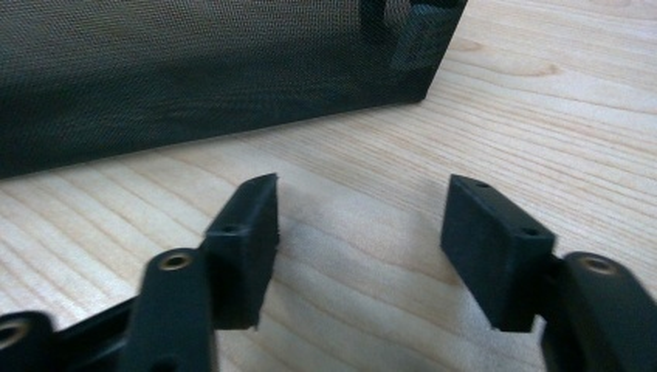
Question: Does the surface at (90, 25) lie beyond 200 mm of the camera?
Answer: No

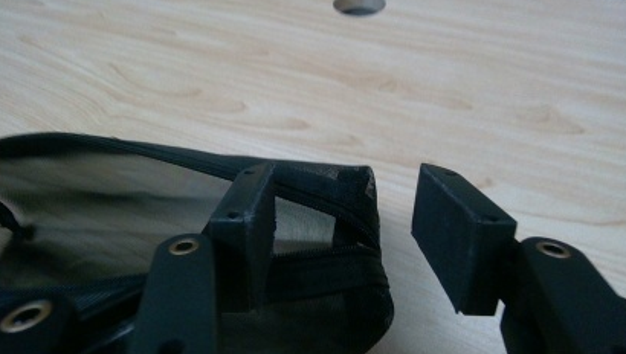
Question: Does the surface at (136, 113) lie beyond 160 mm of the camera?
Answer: Yes

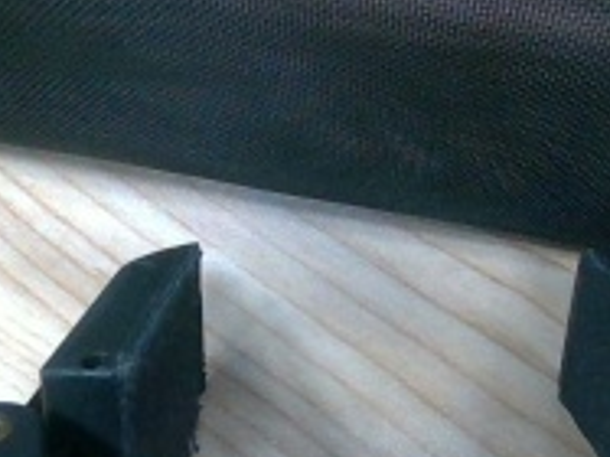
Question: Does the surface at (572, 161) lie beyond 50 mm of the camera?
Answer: Yes

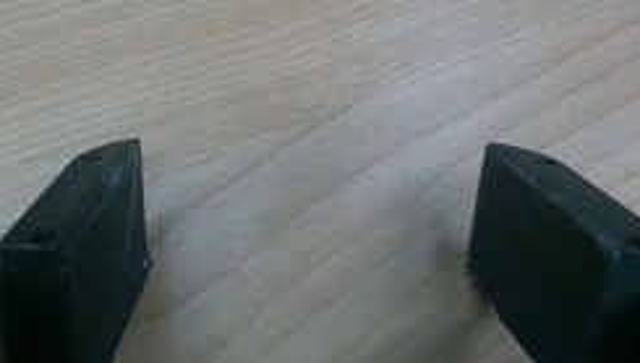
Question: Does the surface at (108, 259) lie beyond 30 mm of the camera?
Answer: Yes

